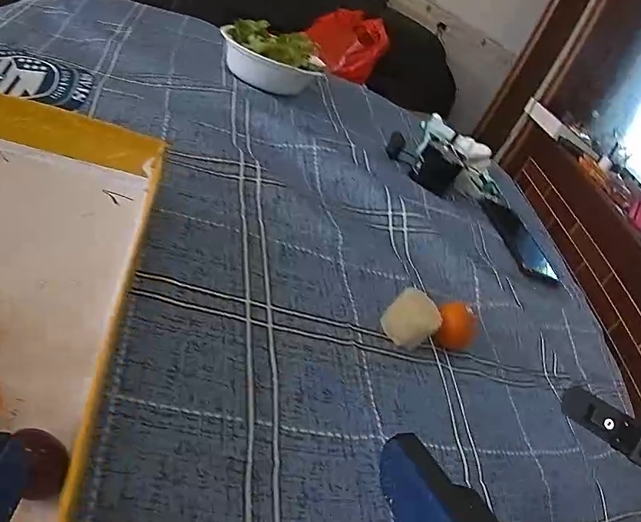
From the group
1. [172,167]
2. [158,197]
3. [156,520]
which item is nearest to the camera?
[156,520]

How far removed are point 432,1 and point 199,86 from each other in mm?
1605

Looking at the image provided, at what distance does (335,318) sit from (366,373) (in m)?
0.045

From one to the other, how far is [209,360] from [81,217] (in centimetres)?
12.7

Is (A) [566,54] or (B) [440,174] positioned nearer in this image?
(B) [440,174]

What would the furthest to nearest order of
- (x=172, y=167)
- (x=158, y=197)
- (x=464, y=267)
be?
(x=464, y=267) → (x=172, y=167) → (x=158, y=197)

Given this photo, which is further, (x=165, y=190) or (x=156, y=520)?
(x=165, y=190)

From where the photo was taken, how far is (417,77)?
162.4 centimetres

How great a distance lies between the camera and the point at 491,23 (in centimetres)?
178.1

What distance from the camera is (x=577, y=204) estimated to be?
1.226 m

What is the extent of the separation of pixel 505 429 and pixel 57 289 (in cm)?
33.2

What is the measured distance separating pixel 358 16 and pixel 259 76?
31.12 inches

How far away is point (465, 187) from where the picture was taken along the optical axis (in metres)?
0.651

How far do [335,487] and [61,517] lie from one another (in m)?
0.148

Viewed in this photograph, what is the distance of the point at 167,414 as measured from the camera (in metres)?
0.210

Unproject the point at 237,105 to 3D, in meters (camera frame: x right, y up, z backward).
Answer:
(-0.083, 0.167, -0.483)

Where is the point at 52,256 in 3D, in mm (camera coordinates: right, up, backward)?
(-152, 5, -239)

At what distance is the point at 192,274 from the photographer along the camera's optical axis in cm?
28.9

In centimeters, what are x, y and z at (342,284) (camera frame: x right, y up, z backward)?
(1.7, -1.7, -36.3)

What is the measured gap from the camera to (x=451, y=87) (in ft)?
5.658

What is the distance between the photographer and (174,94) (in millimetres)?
465

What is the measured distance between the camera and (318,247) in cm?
38.1

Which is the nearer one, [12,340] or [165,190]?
[12,340]
